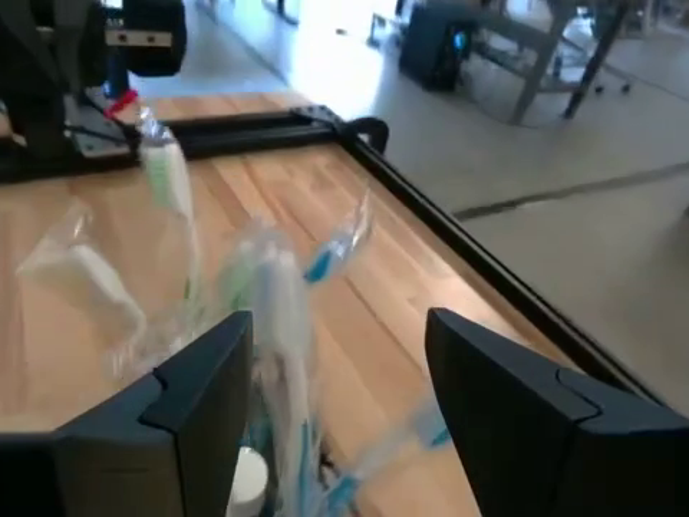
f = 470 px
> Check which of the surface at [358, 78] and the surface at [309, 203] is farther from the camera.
The surface at [358, 78] lies farther out.
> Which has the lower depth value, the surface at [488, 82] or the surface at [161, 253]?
The surface at [161, 253] is nearer the lens.
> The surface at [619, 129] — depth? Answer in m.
3.30 m, roughly.
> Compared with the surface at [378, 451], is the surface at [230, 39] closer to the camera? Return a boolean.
false
